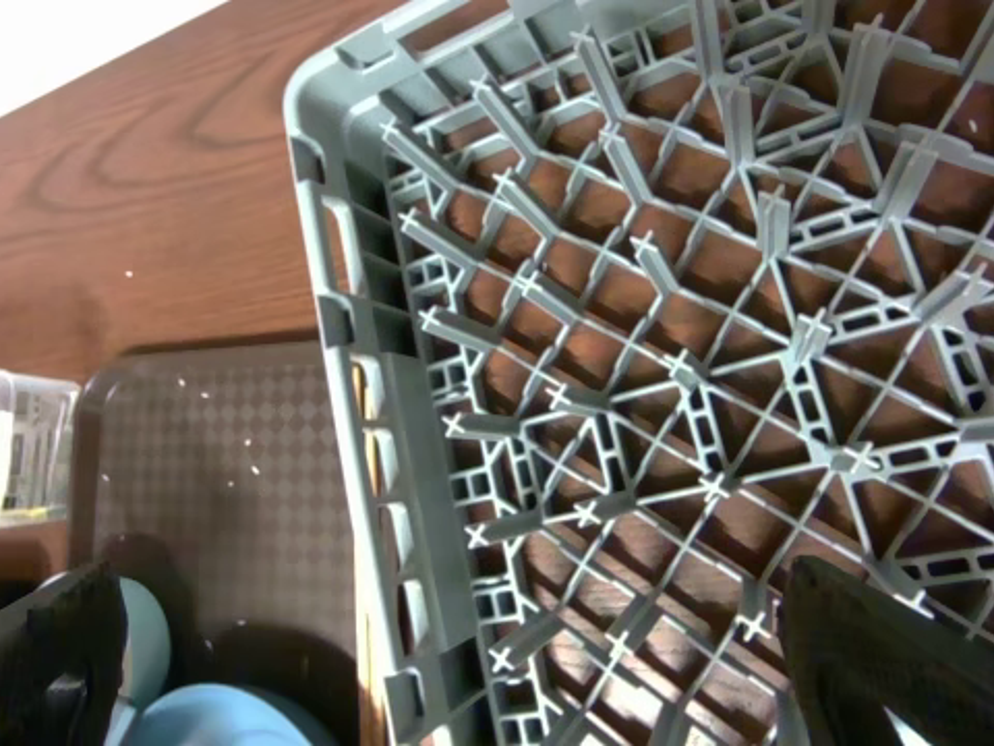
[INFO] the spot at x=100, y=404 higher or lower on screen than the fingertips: Higher
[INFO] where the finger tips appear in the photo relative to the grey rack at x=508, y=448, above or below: Below
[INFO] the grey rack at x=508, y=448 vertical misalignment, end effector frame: Down: 12.7 centimetres
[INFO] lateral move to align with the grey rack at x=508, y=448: Right: 2.7 centimetres
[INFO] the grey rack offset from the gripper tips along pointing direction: 25.5 centimetres
